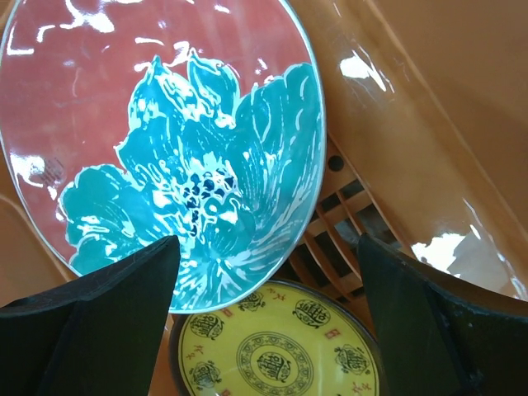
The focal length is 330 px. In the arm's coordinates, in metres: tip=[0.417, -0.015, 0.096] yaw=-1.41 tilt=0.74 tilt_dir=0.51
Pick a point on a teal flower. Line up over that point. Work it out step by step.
Teal flower: pixel (220, 172)
Going straight down, the gripper lands at: (281, 229)
Offset right in the image ≈ -0.040 m
Offset up in the image ≈ 0.028 m
Image right, in the arm's axes = (cos(yaw), sin(yaw)) = (cos(-1.41), sin(-1.41)) = (0.160, -0.987)
Image up, in the arm's axes = (-sin(yaw), cos(yaw)) = (0.987, 0.160)
Move = offset right * image right + offset up * image up = -0.040 * (0.160, -0.987) + 0.028 * (0.987, 0.160) = (0.021, 0.044) m
Goal = tip + move = (0.417, -0.015) + (0.021, 0.044) = (0.438, 0.029) m
Length of the move = sqrt(0.021^2 + 0.044^2) = 0.049 m
Already lined up (within 0.02 m)? 0.049 >= 0.02, so no
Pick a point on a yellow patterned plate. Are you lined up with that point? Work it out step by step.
Yellow patterned plate: pixel (286, 341)
Going straight down, the gripper lands at: (281, 229)
Offset right in the image ≈ -0.004 m
Offset up in the image ≈ -0.086 m
Image right, in the arm's axes = (cos(yaw), sin(yaw)) = (cos(-1.41), sin(-1.41)) = (0.160, -0.987)
Image up, in the arm's axes = (-sin(yaw), cos(yaw)) = (0.987, 0.160)
Move = offset right * image right + offset up * image up = -0.004 * (0.160, -0.987) + (-0.086) * (0.987, 0.160) = (-0.086, -0.010) m
Goal = tip + move = (0.417, -0.015) + (-0.086, -0.010) = (0.331, -0.025) m
Length of the move = sqrt((-0.086)^2 + (-0.010)^2) = 0.087 m
Lined up (within 0.02 m)? 0.087 >= 0.02, so no
